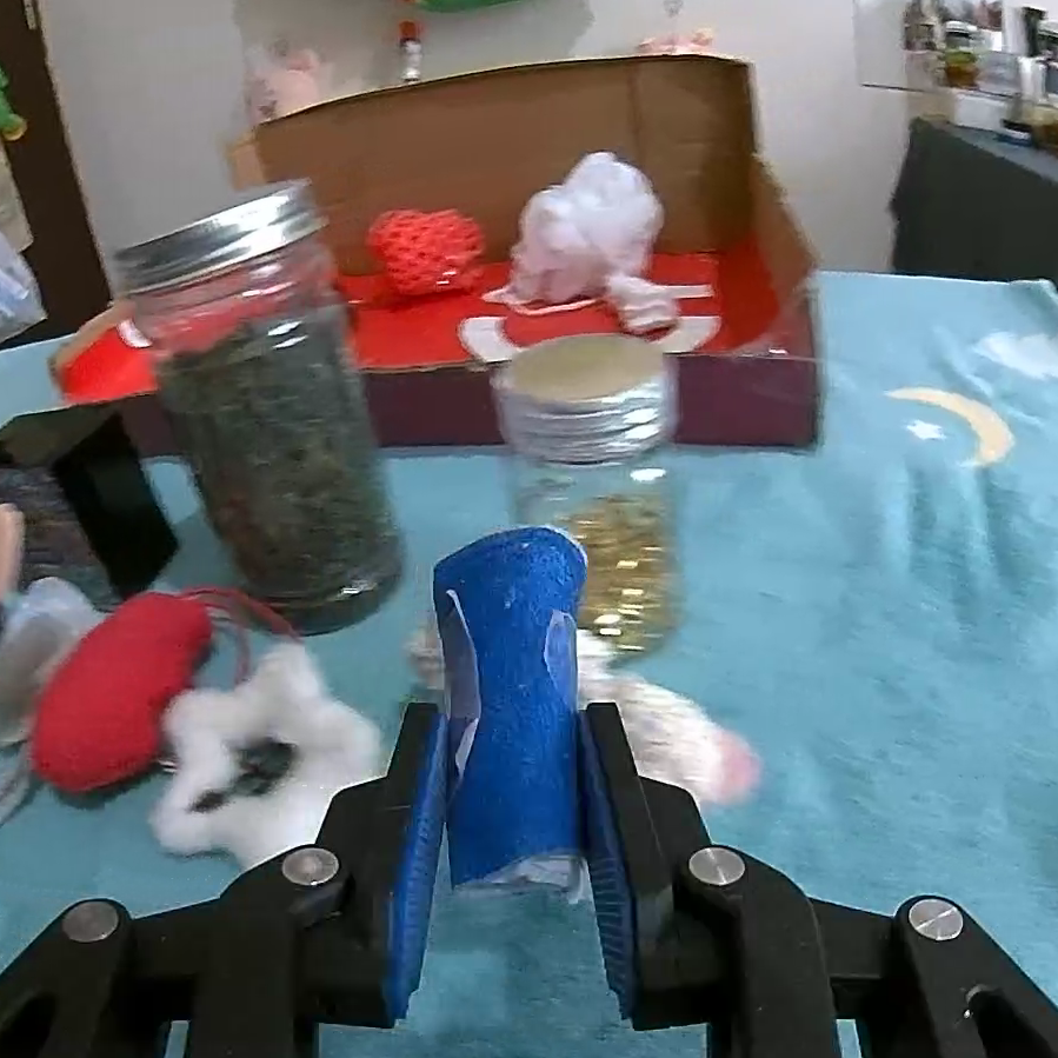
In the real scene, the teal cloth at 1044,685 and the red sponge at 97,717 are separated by 255mm, point to point.
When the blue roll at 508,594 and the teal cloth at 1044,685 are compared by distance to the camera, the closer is the blue roll.
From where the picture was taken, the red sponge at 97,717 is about 167mm away.
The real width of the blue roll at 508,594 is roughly 22mm.
